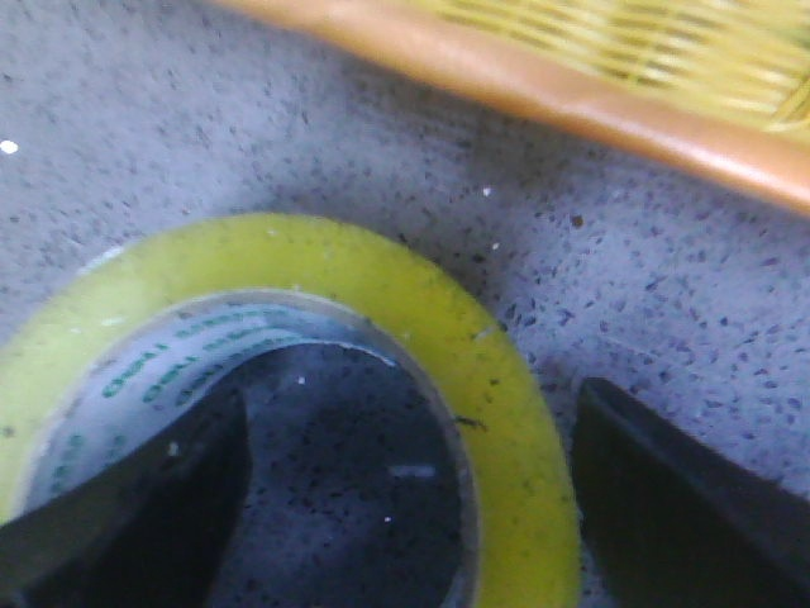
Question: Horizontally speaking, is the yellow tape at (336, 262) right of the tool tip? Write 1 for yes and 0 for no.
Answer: 0

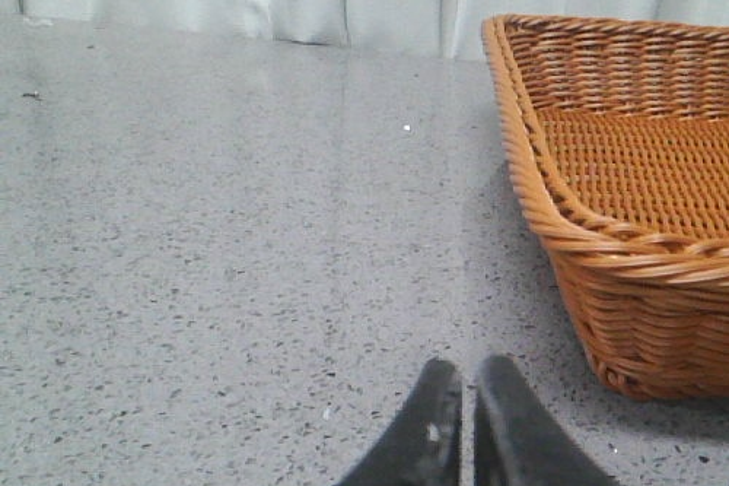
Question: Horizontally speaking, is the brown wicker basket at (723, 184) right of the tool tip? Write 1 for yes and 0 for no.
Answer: 1

